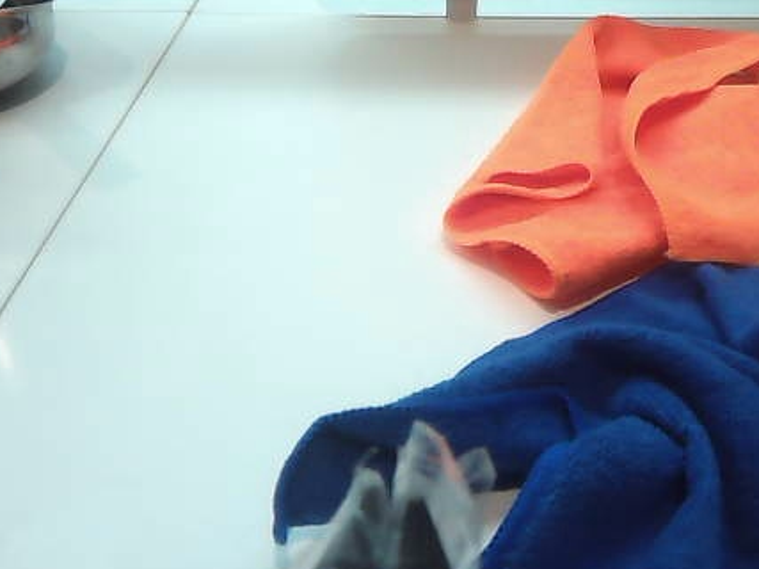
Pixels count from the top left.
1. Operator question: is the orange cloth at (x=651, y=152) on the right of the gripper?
yes
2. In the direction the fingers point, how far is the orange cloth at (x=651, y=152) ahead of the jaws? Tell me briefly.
Still 29.4 cm.
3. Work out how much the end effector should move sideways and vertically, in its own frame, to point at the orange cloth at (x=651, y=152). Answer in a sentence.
Move 9.5 cm right and 9.2 cm down.
